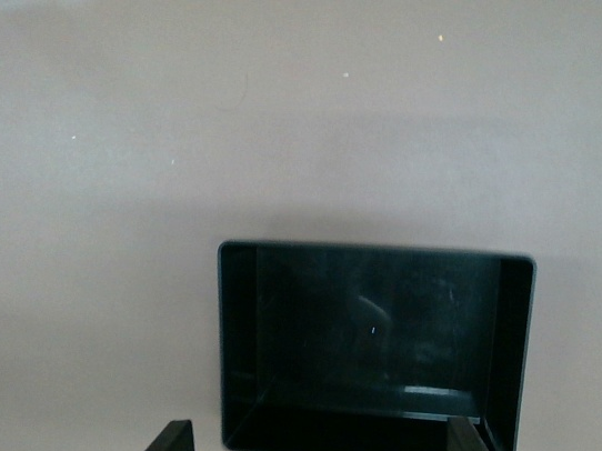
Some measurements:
How far ahead along the tool axis is the box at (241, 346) from the TCP in cm? Answer in JSON.
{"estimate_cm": 36.0}
The gripper needs to line up with the box; what side-to-side move does that take in cm? Answer in JSON. Use signs: + is left.
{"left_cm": 11.9}
